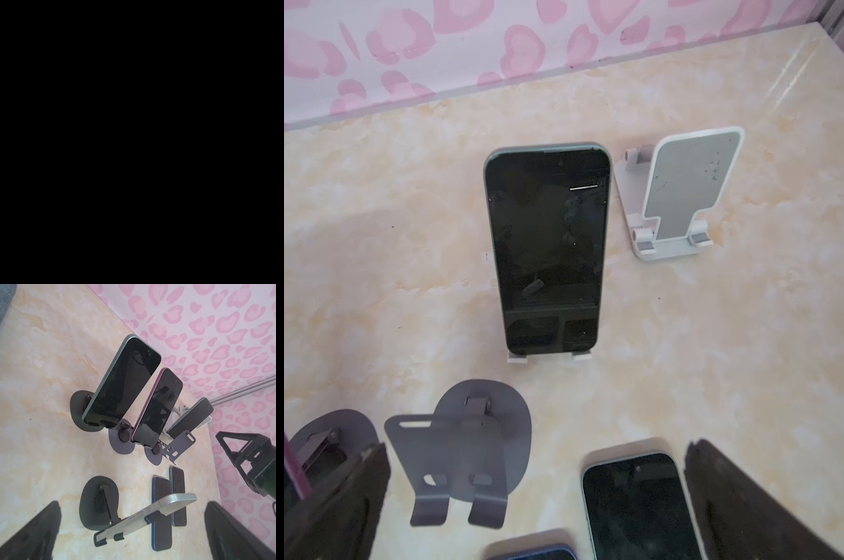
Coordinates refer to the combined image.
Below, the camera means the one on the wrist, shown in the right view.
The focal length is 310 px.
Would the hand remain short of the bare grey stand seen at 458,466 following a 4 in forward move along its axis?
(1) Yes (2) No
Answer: 2
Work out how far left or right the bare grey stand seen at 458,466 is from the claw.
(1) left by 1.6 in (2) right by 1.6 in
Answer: 1
